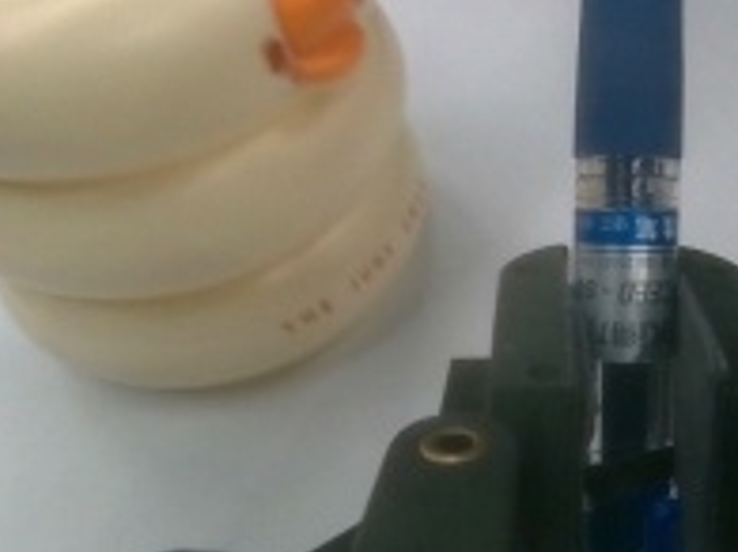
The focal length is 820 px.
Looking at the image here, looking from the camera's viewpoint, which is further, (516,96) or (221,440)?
(516,96)

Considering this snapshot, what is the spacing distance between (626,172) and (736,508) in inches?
1.34

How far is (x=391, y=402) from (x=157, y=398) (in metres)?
0.055

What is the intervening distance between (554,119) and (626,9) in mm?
168

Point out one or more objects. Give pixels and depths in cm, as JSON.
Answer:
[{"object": "blue pen", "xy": [630, 39], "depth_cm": 8.0}, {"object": "cream holder", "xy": [115, 190], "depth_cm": 15.4}]

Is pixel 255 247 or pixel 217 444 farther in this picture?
pixel 217 444

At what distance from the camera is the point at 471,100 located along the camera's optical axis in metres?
0.256

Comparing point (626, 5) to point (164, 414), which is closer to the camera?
point (626, 5)

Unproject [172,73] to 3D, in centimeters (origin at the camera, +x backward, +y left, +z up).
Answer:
(-13.6, 3.0, 3.2)

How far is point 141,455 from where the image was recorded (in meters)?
0.195

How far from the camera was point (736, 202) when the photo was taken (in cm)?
21.1

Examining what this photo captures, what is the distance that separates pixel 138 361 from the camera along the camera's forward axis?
188 mm

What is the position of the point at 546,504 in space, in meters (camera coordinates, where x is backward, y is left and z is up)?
(-0.071, -0.016, -0.020)

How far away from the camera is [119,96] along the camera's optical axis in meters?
0.136

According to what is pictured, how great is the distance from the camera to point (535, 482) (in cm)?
7.1

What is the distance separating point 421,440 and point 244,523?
0.119 metres

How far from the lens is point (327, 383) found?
0.649ft

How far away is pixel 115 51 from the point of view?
0.437 ft
